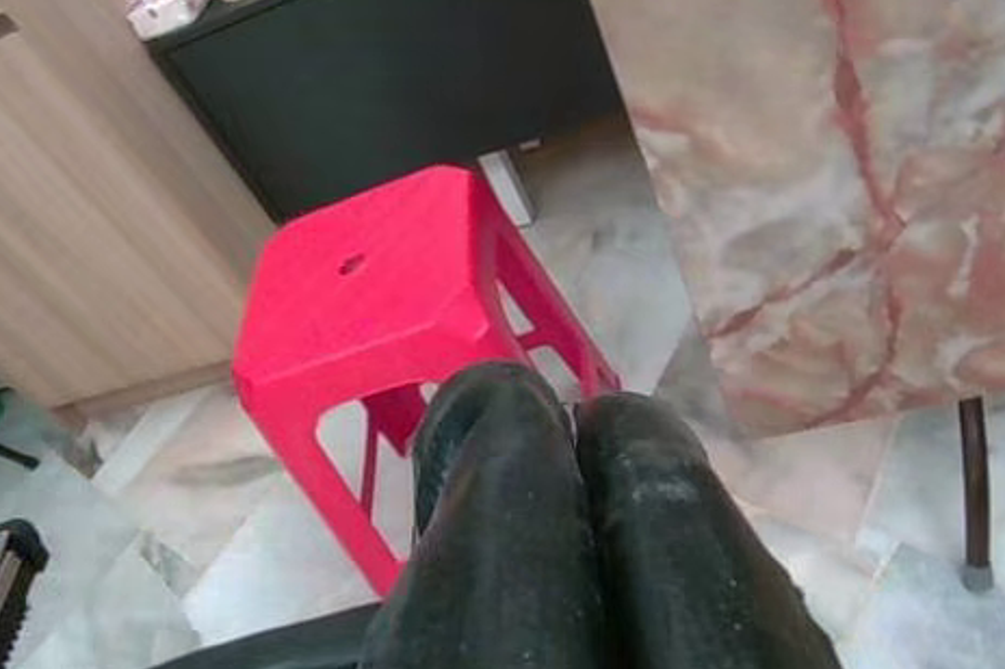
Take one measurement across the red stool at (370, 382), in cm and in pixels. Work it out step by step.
Physical span ~ 36.4 cm
Opposite edges: (278, 451), (536, 262)
Span in the image = sqrt((536 - 278)**2 + (451 - 262)**2) = 320 px
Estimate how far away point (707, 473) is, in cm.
7.8
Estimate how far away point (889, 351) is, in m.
0.707
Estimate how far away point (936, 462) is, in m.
0.966
